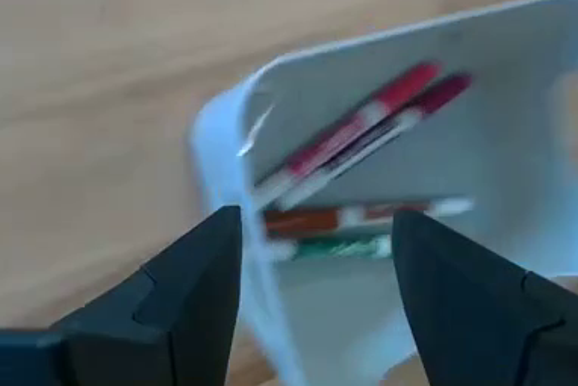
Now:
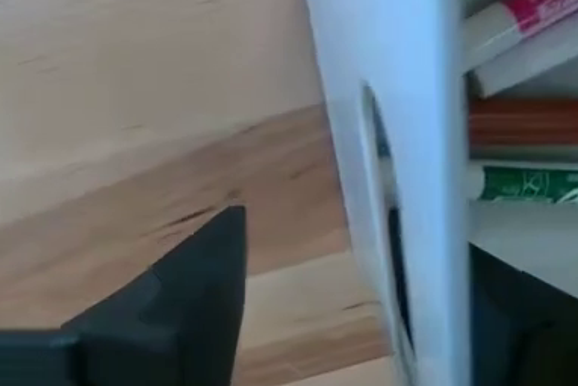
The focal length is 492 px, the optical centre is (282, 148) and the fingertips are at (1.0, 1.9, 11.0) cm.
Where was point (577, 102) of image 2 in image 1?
[326, 209]
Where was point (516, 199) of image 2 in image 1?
[310, 259]
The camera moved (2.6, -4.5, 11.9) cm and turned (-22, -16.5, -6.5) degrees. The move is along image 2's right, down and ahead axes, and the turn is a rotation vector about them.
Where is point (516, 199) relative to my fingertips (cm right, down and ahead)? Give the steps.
In image 1: (310, 259)
Lens distortion: small
With the camera's turn undone = (310, 259) rotated by (22, 16.5, 6.5) degrees = (456, 79)
Disparity in y = 79 - 199 = -120 px
Pixels from centre = 79 - 148 = -69 px
Depth = (focal length * move down - pixels from centre * move ahead) / disparity = (492 * (-4.5) - (-69) * 11.9) / (-120) = (-2214 - (-821.1)) / (-120) = -1392.9 / (-120) = 11.6 cm
Right of the camera = (x - centre x) * depth / focal length = (516 - 282) * 11.6 / 492 = 5.5 cm
Down from the camera = (y - centre y) * depth / focal length = (199 - 148) * 11.6 / 492 = 1.2 cm
From the fingertips = (right, down, depth) - fingertips = (5.5, 1.2, 11.6) - (1.0, 1.9, 11.0) = (4.5, -0.7, 0.6) cm
Is that point where the fingertips would close? maybe
